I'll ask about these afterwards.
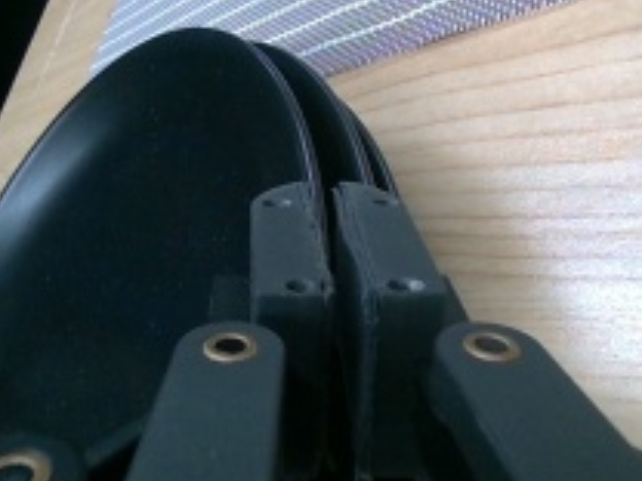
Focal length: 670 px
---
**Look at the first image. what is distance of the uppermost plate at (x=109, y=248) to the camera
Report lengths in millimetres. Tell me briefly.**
225 millimeters, roughly.

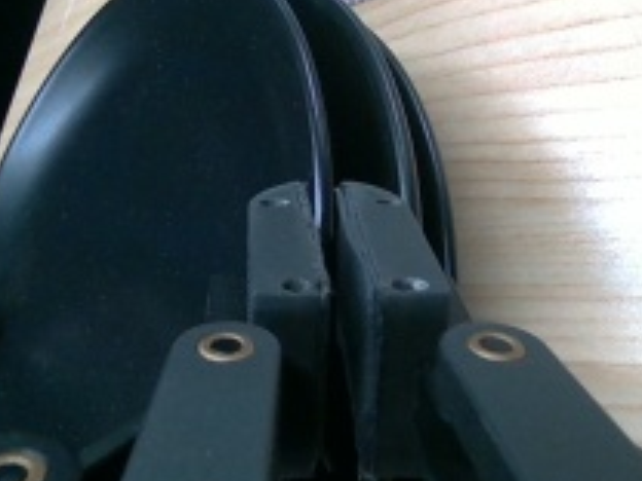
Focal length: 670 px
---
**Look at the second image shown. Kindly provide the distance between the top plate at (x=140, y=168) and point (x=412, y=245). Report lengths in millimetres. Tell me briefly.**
Roughly 152 millimeters in a straight line.

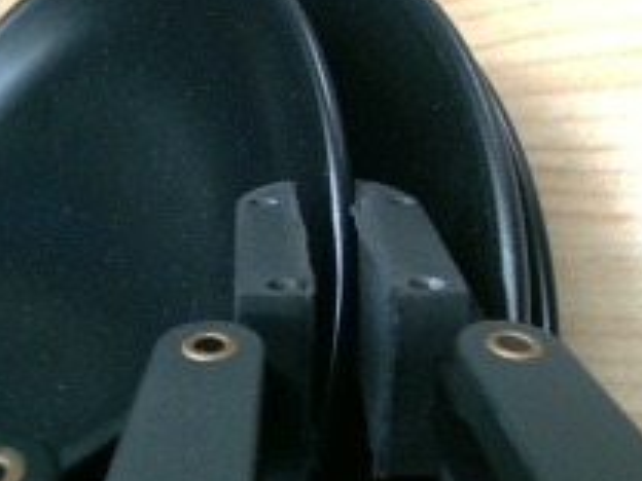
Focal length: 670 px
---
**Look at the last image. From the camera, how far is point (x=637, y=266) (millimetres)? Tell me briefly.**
116 millimeters or so.

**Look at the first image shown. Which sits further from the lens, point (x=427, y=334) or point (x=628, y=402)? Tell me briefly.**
point (x=628, y=402)

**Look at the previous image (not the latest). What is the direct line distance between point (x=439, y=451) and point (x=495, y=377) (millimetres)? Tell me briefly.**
~12 millimeters

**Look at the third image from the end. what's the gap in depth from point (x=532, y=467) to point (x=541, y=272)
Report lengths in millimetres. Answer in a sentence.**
Point (x=541, y=272) is 81 millimeters farther back.

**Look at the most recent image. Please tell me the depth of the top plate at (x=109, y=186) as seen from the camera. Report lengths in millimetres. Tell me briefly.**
About 192 millimeters from the camera.

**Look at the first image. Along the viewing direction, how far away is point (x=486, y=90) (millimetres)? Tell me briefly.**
Somewhere near 165 millimeters.

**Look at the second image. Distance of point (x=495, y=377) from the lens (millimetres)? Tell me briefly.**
Around 66 millimeters.

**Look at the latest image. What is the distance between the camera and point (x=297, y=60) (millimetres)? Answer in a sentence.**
It's roughly 113 millimeters from the lens.

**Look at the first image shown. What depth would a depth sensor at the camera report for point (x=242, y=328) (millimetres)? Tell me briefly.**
74 millimeters, roughly.

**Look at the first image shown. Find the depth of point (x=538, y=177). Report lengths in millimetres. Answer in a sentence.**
I'd say 147 millimeters.

